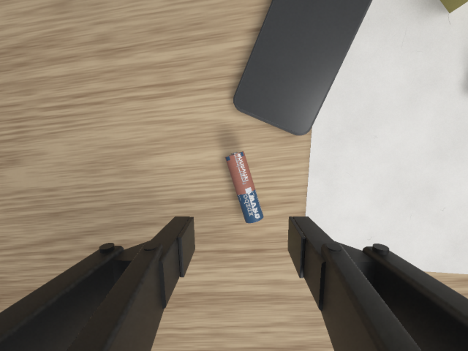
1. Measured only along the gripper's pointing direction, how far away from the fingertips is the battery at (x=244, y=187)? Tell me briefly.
Approximately 0.083 m.
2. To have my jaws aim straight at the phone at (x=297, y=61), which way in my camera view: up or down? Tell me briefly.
Up, as the camera sees it.
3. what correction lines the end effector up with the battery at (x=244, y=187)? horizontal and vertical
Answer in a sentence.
I'd say 0.003 m right and 0.004 m up.
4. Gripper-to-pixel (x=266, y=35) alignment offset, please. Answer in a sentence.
That's 0.021 m right and 0.132 m up.
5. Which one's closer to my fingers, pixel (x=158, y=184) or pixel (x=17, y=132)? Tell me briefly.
Should be pixel (x=158, y=184).
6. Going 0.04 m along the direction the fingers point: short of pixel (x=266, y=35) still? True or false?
True.
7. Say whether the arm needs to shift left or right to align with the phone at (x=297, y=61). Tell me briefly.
Right, as far as I can tell.
